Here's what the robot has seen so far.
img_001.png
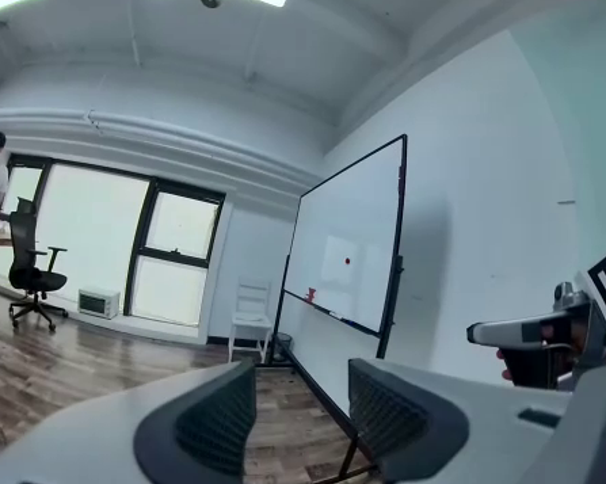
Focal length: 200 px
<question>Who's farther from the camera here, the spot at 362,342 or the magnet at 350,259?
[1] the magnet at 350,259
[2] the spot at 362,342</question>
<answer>[2]</answer>
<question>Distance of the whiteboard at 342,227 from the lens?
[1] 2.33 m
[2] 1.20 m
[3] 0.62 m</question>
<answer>[2]</answer>
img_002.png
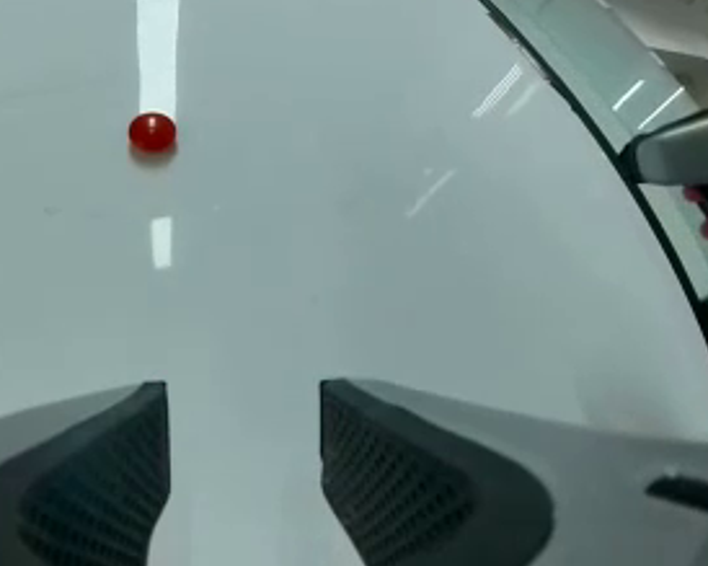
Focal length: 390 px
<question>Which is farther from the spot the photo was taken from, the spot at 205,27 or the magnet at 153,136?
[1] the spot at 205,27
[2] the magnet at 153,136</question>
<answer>[1]</answer>
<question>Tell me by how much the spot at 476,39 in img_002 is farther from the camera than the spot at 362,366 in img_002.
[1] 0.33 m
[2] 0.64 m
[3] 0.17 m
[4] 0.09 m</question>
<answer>[3]</answer>
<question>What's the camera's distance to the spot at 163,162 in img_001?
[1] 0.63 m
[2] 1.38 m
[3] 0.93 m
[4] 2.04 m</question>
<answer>[4]</answer>
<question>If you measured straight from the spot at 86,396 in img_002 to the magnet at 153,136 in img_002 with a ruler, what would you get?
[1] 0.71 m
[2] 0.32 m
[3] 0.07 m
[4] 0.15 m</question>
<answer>[4]</answer>
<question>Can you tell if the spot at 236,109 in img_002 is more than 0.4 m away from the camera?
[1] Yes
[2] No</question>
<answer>[2]</answer>
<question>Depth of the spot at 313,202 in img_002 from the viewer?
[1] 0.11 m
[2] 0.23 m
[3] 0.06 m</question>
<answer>[2]</answer>
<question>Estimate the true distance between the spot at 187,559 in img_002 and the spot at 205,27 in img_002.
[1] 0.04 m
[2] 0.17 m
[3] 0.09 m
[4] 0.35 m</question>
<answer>[4]</answer>
